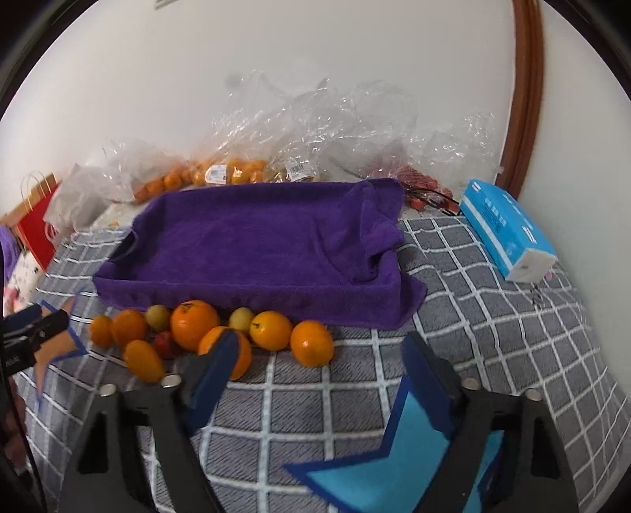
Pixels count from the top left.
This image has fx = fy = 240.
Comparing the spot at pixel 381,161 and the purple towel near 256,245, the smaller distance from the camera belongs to the purple towel near 256,245.
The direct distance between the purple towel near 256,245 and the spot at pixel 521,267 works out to 0.321 m.
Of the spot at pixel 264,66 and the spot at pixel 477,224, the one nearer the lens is the spot at pixel 477,224.
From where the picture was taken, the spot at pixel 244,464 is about 0.115 m away.
